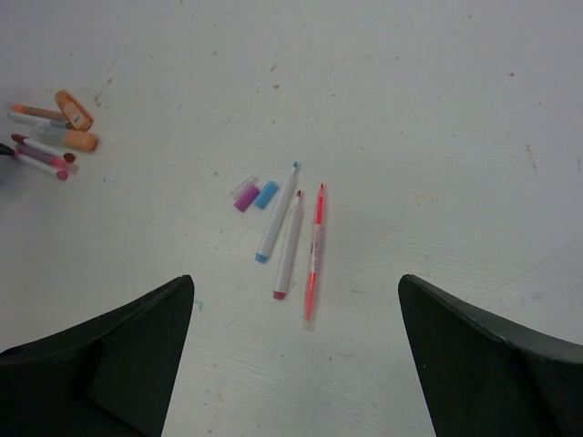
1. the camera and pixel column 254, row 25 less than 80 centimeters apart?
yes
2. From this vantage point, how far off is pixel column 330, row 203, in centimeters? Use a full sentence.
The distance between the lens and pixel column 330, row 203 is 36.7 centimeters.
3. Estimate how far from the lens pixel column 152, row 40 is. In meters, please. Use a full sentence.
Pixel column 152, row 40 is at a depth of 0.497 meters.
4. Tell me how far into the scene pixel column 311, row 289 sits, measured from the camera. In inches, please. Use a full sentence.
The camera sees pixel column 311, row 289 at a depth of 13.6 inches.
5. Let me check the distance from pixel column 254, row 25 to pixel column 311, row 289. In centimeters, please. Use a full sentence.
Measured in 3D, the distance from pixel column 254, row 25 to pixel column 311, row 289 is 34.4 centimeters.
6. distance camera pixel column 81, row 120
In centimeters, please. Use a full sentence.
Looking through the camera, pixel column 81, row 120 is about 47.5 centimeters away.
